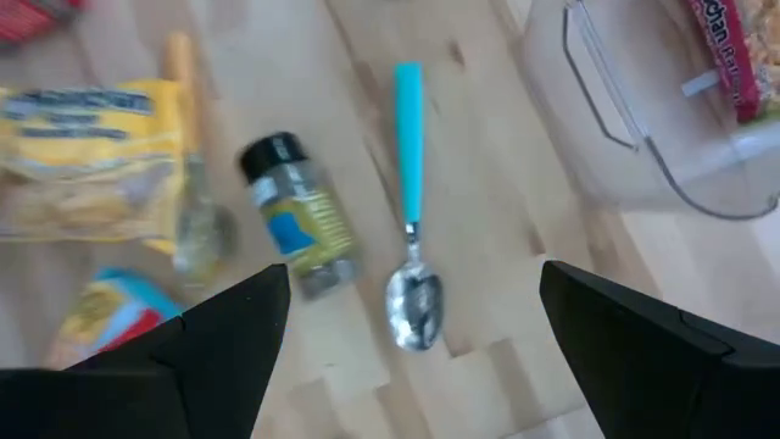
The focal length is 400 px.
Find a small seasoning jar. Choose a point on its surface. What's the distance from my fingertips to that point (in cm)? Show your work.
Where the fingertips would meet: pixel (426, 285), depth ~ 10.9 cm
Small seasoning jar: pixel (299, 218), depth ~ 24.0 cm
Forward = object depth - fingertip depth = 24.0 - 10.9 = 13.1 cm
Right of the fingertips ~ -6.4 cm
Down from the fingertips ~ -1.8 cm
Distance = sqrt(forward**2 + right**2 + down**2) = sqrt(13.1**2 + (-6.4)**2 + (-1.8)**2) = 14.7 cm
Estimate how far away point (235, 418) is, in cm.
7.8
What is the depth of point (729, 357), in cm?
6.1
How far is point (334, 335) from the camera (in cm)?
27.8
